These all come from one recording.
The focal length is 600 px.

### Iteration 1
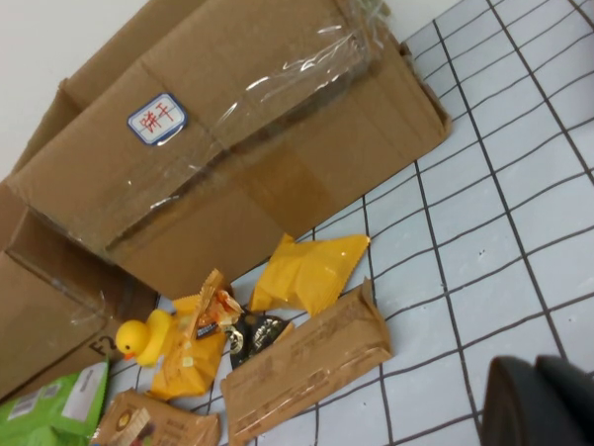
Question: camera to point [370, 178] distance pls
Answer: roughly 47.5 cm

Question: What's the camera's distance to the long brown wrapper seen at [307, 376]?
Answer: roughly 37.1 cm

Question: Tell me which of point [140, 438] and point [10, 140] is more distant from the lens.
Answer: point [10, 140]

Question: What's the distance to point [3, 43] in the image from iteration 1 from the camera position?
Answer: roughly 60.6 cm

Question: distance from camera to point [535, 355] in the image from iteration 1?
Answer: roughly 30.4 cm


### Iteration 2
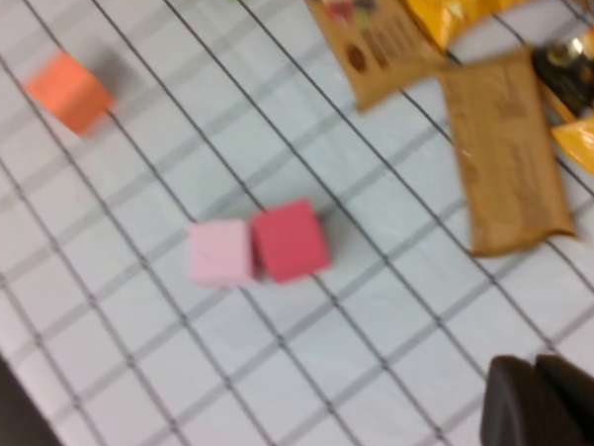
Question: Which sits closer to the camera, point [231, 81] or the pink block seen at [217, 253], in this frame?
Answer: the pink block seen at [217, 253]

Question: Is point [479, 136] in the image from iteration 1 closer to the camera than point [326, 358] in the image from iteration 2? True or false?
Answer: false

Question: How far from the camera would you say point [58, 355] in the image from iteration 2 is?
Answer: roughly 37.7 cm

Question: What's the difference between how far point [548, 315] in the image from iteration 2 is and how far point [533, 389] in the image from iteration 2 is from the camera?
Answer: roughly 25.6 cm

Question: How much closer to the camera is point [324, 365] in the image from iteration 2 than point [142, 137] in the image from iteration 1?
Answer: 6.1 cm

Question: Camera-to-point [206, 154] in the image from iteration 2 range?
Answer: roughly 39.9 cm

